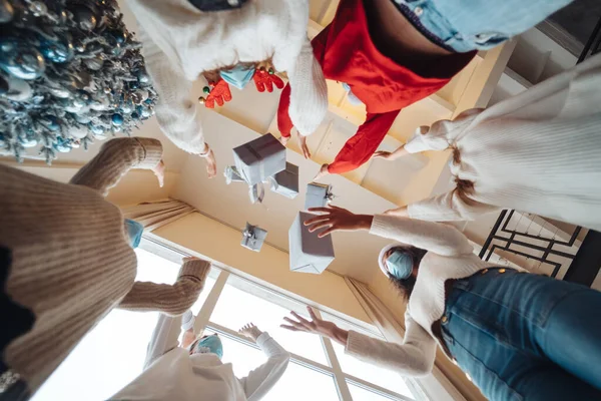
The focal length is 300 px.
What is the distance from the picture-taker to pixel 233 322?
1.82 metres

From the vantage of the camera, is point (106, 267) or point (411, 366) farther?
point (411, 366)

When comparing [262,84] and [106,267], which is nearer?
[106,267]

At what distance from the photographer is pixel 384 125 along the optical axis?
4.72 ft

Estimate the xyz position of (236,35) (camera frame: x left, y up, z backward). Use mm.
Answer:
(139, 361, -646)

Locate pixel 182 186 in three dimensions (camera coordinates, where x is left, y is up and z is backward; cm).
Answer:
(103, 12, -259)

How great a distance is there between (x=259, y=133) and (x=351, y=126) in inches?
29.4

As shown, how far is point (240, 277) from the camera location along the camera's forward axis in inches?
82.8

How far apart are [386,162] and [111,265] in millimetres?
2274

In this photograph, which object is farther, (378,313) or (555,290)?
(378,313)

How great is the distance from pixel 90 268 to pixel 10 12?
1.42ft

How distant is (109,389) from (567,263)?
8.85ft

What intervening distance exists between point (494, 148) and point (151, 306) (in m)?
1.08

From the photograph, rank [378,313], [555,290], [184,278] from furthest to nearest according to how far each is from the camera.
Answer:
[378,313] > [184,278] > [555,290]

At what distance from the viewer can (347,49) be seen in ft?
3.23

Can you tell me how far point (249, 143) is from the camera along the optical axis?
1.39 meters

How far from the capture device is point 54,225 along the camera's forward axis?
45 cm

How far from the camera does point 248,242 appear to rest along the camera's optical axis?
1897mm

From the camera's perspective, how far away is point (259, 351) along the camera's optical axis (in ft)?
5.77

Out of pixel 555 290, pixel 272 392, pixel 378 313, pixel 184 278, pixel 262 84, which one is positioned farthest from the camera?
pixel 378 313

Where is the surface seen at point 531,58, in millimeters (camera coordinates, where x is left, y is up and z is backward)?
(-1723, 1057, -2201)

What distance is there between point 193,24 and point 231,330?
1.60m

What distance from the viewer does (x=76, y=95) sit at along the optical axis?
63 centimetres
